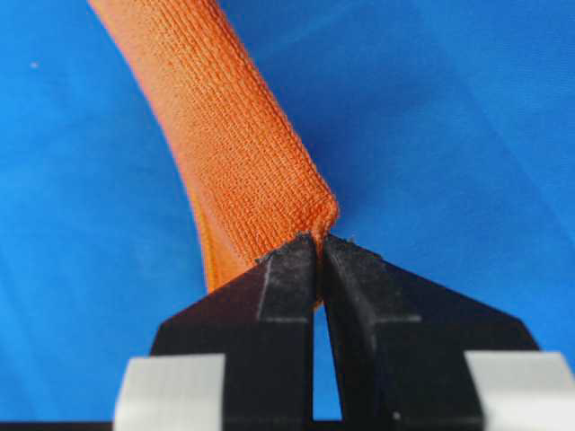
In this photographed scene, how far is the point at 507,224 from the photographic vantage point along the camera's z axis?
11.23 inches

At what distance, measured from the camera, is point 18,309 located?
293 mm

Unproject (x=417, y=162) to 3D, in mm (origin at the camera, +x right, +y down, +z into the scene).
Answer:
(68, -31, 296)

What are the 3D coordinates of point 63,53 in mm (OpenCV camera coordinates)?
(-112, -87, 297)

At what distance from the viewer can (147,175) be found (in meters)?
0.288

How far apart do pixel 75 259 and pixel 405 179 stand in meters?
0.169

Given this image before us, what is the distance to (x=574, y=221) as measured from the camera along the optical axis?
282mm

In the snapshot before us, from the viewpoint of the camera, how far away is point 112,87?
294 mm

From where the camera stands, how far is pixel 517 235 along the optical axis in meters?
0.284

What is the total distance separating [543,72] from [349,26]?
0.101 m

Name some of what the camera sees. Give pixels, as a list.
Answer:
- towel [234, 134]

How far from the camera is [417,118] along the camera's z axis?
0.979ft

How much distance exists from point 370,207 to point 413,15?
10.5 centimetres

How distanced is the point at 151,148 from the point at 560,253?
205mm

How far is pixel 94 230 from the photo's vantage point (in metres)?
0.289
